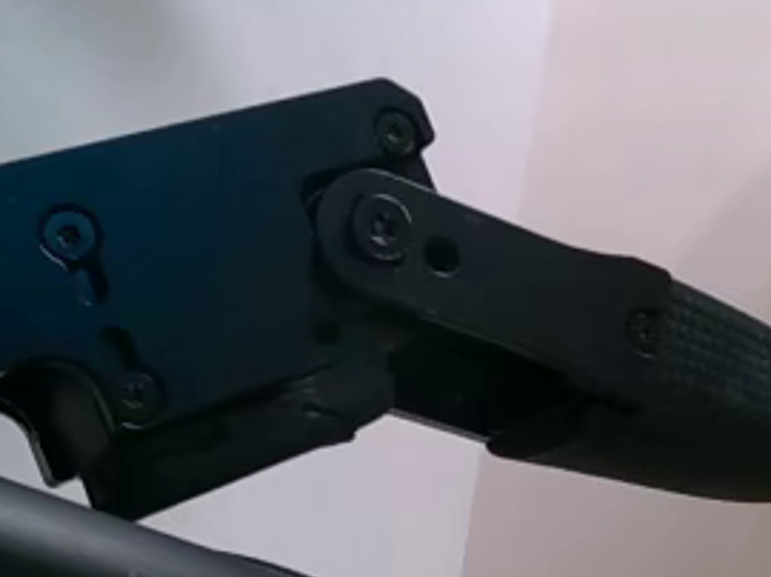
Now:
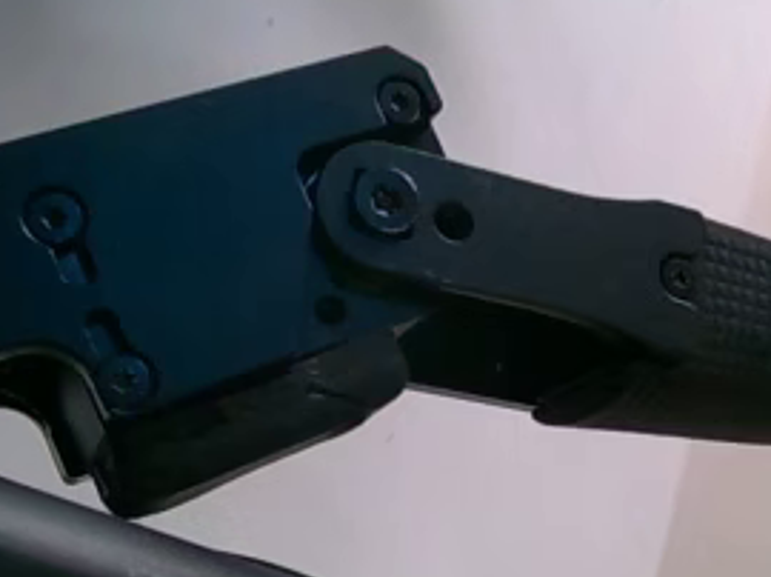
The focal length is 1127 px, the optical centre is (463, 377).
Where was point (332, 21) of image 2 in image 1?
[67, 28]
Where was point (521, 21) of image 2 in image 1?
[264, 11]
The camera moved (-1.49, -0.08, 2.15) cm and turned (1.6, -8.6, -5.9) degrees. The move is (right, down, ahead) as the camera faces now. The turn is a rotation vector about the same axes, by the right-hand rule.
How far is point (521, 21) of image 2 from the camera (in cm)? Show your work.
In image 1: (264, 11)
Lens distortion: small
With the camera's turn undone = (264, 11) rotated by (-1.6, 8.6, 5.9) degrees = (472, 40)
Parallax in x = 472 − 521 = -49 px
Pixels from centre = 472 − 463 = 9 px
Depth = (focal length × move right − pixels from centre × move ahead) ÷ parallax = (1127 × (-1.49) − 9 × 2.15) ÷ (-49) = (-1679.23 − 19.35) ÷ (-49) = -1698.58 ÷ (-49) = 34.7 cm
